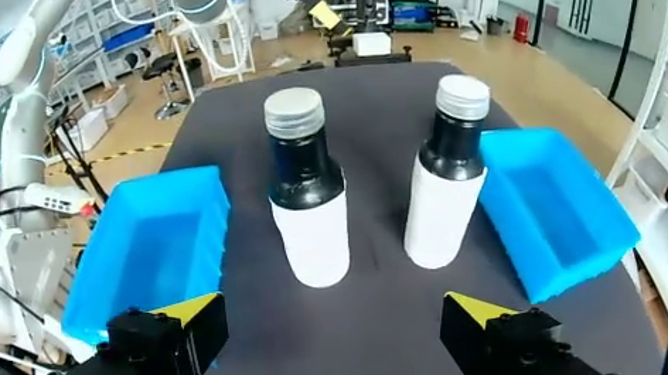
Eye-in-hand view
Estimate the distance from the camera to the cap near (293, 111). Tell me briefly.
Answer:
17.7 centimetres or so.
Estimate the distance from the camera to the bottle near (450, 173). Tell me briefly.
Answer:
It's roughly 22.7 centimetres from the lens.
Is the cap near (293, 111) small enough across to fit a 5.7 centimetres opening? Yes or no?
Answer:
Yes
Give an estimate of the distance between the cap near (293, 111) and the bottle near (450, 173). Tell me briefly.
Answer:
Roughly 12.9 centimetres.
